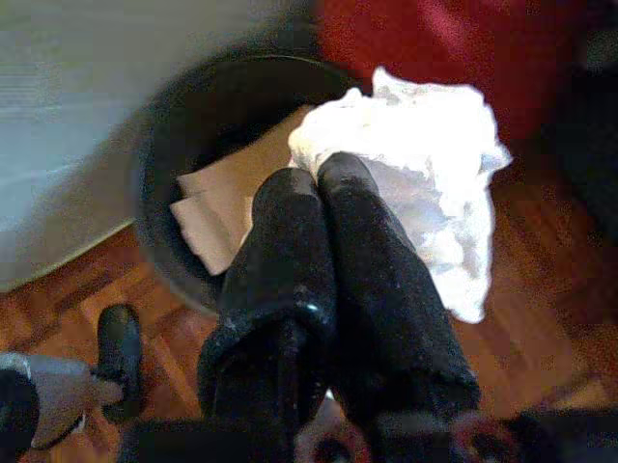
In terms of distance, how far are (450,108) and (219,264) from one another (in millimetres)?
423

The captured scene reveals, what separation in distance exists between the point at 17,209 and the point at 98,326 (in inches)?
11.36

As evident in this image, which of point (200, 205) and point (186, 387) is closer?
point (200, 205)

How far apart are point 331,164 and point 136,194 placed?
37.7 cm

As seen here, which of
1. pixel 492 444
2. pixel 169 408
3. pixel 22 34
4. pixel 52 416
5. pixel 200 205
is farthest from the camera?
pixel 169 408

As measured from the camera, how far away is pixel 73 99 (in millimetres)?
359

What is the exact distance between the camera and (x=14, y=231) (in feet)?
1.64

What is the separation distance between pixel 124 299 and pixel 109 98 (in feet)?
1.35

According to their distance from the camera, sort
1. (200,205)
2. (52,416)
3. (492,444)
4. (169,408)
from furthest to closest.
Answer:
1. (169,408)
2. (200,205)
3. (52,416)
4. (492,444)

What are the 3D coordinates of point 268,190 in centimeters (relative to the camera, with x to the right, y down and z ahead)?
(-0.7, -0.7, 7.3)

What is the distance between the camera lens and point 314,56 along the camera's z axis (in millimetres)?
430

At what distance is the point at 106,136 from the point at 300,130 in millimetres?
404

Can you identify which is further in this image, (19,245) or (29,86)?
(19,245)

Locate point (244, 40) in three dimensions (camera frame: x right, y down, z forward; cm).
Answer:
(-6.7, -20.6, 42.4)

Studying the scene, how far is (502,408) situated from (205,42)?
694mm

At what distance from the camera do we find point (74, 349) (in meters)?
0.68

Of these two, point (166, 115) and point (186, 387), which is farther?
point (186, 387)

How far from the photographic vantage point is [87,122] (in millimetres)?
397

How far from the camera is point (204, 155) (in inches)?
20.38

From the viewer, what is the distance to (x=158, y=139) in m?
0.43

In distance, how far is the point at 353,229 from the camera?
6.2 cm

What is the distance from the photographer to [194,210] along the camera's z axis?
510mm

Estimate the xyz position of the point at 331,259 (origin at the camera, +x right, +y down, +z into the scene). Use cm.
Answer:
(0.4, 0.5, 6.0)
